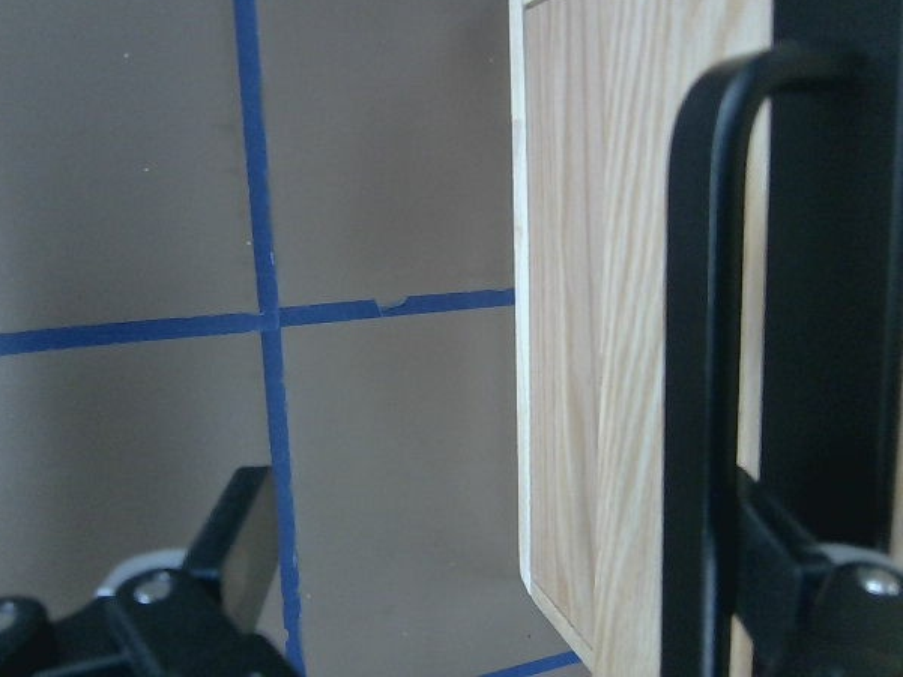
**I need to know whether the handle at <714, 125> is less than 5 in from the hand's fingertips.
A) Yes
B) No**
A

